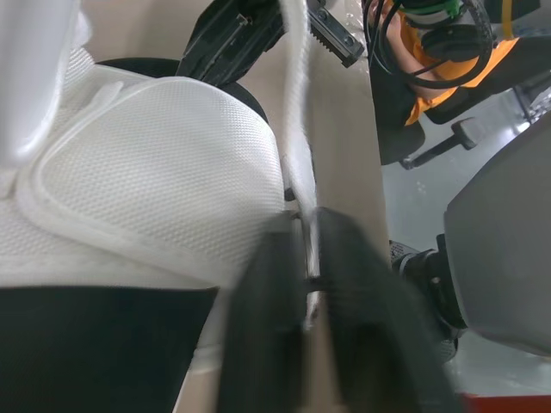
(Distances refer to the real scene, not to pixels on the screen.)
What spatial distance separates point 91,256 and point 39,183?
0.02m

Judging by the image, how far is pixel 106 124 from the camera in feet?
0.29

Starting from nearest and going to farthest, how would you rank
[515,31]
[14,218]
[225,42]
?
[14,218] < [225,42] < [515,31]

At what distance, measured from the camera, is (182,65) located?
150 millimetres

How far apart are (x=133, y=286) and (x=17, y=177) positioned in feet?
0.11

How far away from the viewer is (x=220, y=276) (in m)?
0.09

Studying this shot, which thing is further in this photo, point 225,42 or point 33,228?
point 225,42

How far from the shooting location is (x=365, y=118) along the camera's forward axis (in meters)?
0.31

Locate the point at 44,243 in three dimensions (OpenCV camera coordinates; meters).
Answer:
(-0.052, 0.008, 0.074)

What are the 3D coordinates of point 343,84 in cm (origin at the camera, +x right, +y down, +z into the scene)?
(6.3, -11.5, 31.8)

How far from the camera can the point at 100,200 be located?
0.08 meters

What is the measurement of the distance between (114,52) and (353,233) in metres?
0.18

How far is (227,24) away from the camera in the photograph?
0.488ft

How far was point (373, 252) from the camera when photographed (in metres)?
0.07

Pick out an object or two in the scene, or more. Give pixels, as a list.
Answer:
- strap (300,145)

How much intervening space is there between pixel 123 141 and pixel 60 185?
0.062ft

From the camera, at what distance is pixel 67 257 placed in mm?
77

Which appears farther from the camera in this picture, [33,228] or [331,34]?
[331,34]
